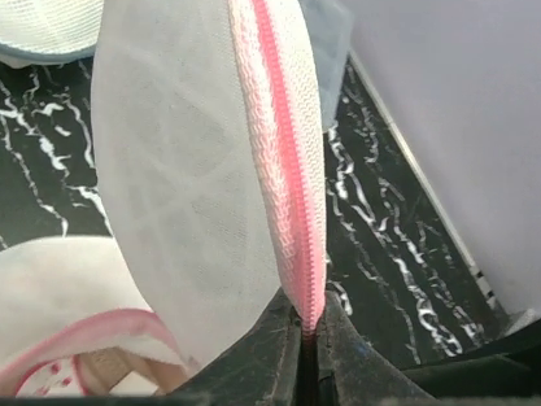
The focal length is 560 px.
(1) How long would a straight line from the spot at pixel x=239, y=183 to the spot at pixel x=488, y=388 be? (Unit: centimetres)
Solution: Roughly 21.8cm in a straight line.
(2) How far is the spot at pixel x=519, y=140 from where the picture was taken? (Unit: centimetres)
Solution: 65.3cm or so.
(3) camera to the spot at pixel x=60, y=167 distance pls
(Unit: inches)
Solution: 17.4in from the camera.
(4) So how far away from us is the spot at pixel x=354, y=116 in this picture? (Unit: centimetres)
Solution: 67.9cm from the camera.
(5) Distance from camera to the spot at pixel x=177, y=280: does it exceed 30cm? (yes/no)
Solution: no
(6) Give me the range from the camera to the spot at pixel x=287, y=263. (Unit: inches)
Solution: Roughly 4.4in.
